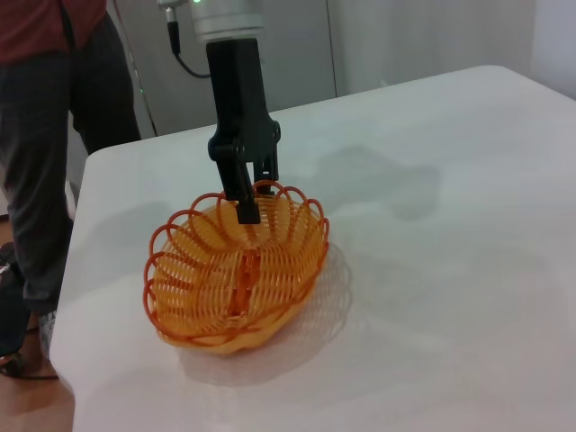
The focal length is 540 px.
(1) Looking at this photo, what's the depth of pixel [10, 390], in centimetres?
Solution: about 133.3cm
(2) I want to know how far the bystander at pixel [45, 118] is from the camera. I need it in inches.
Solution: about 41.8in
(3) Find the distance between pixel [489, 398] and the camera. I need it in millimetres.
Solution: about 340mm
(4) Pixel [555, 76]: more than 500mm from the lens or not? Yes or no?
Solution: yes
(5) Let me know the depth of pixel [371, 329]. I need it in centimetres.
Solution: about 39.7cm
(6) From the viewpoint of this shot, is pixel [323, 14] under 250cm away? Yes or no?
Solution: yes
